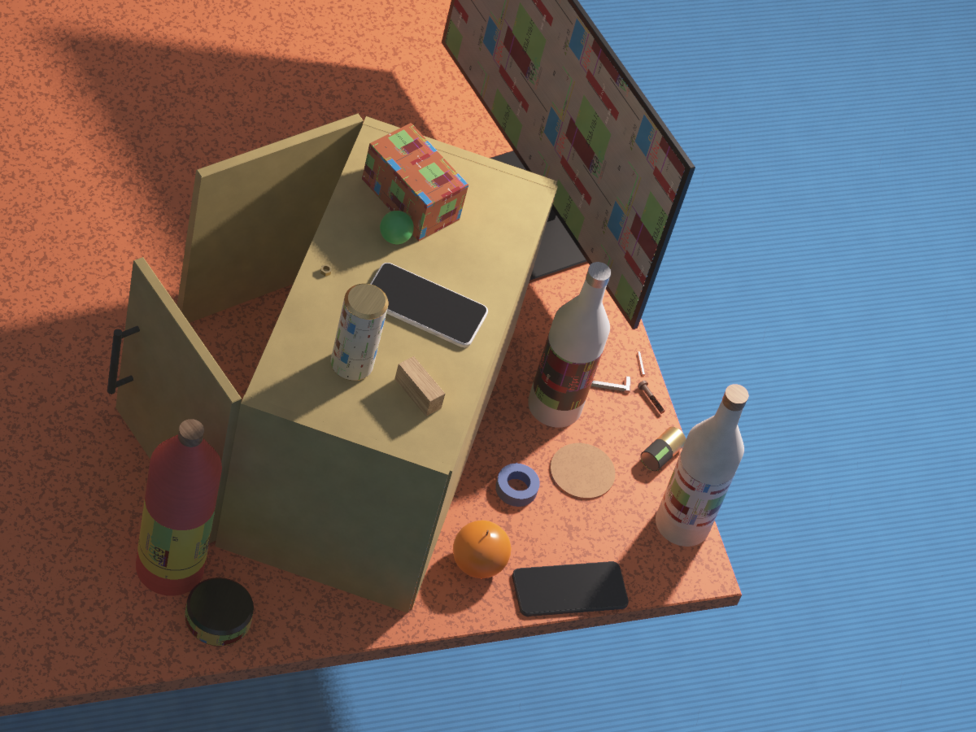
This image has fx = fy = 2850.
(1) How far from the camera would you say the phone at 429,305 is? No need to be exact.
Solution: about 3.6 metres
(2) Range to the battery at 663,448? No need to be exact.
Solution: about 3.9 metres
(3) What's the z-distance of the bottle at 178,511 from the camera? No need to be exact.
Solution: about 3.5 metres
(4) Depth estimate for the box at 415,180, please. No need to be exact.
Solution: about 3.6 metres
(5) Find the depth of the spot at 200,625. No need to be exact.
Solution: about 3.6 metres
